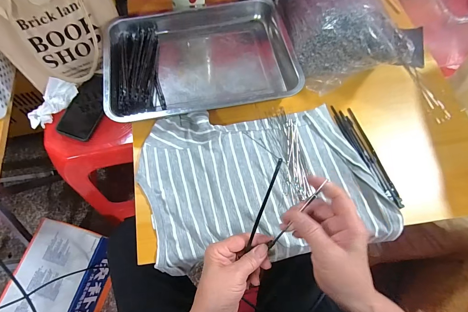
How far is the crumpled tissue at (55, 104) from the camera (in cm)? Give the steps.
Edge pixels: (63, 80), (33, 129)
Physical size ~ 12.6 cm
Size in pixels = sqrt((63 - 33)**2 + (129 - 80)**2) = 57 px
Focal length ~ 250 px
Depth = focal length * physical size / size in pixels = 250 * 12.6 / 57 = 55.3 cm
